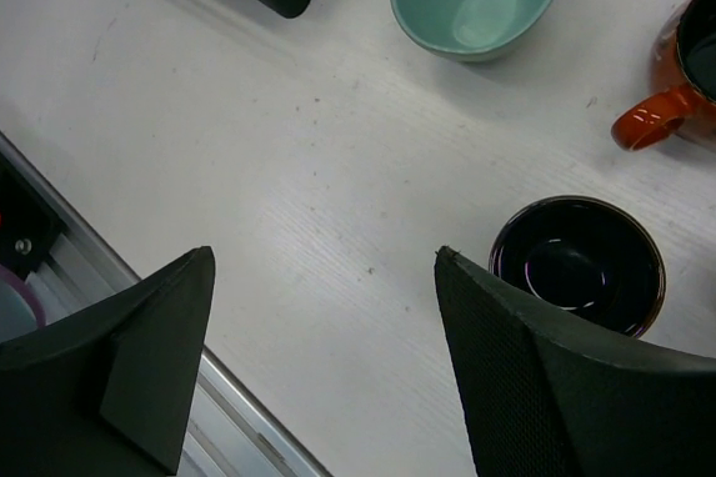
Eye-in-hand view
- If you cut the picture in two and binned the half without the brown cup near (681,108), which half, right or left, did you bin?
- Left
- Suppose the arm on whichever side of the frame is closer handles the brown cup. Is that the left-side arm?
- No
